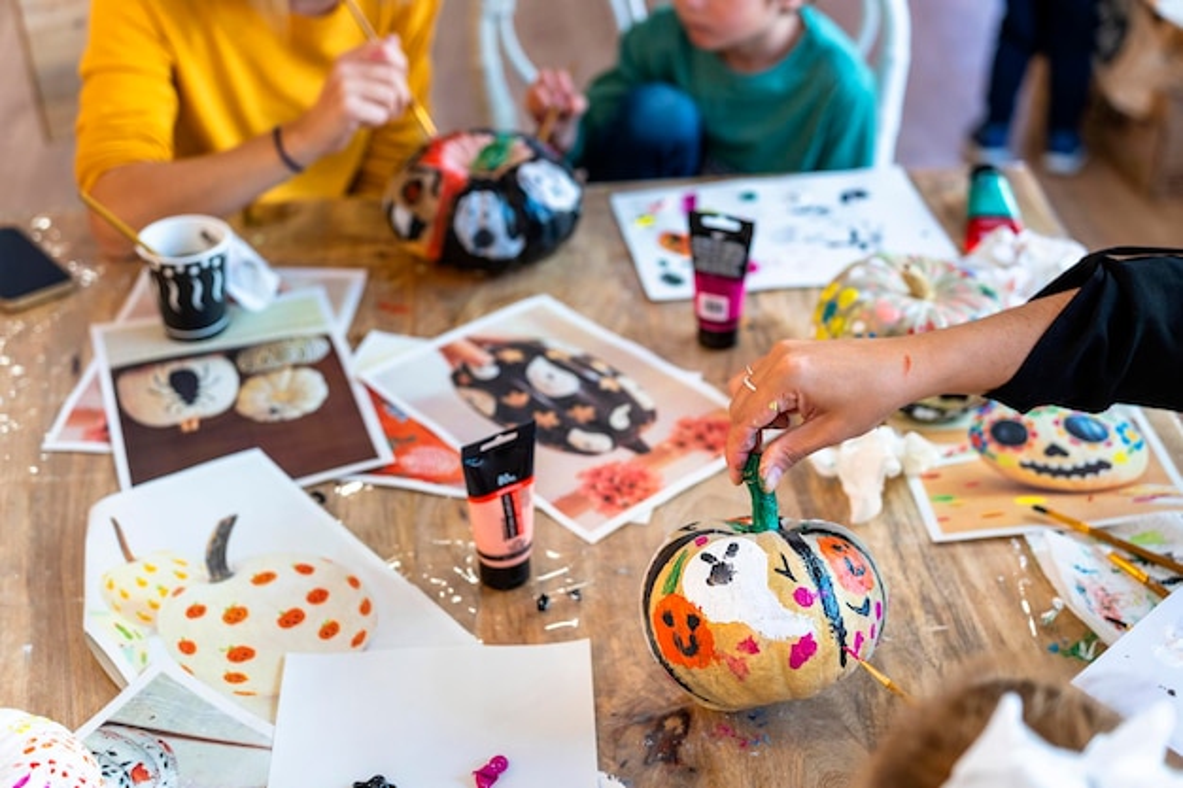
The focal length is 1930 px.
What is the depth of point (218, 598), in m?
1.367
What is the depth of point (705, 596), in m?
1.234
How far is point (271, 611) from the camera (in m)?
1.358
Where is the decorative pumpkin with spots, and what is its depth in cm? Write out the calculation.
Location: (760, 605)
Opposite edges: (643, 616), (885, 594)
Size in pixels = sqrt((885 - 643)**2 + (616 - 594)**2) = 243 px
Actual size ~ 15.6 cm
Distance = focal length * actual size / size in pixels = 1930 * 15.6 / 243 = 123.9 cm
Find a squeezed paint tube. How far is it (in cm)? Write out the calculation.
Location: (501, 503)
Opposite edges: (503, 431), (503, 588)
Size in pixels = 588 - 431 = 157 px
Actual size ~ 11.0 cm
Distance = focal length * actual size / size in pixels = 1930 * 11.0 / 157 = 135.2 cm
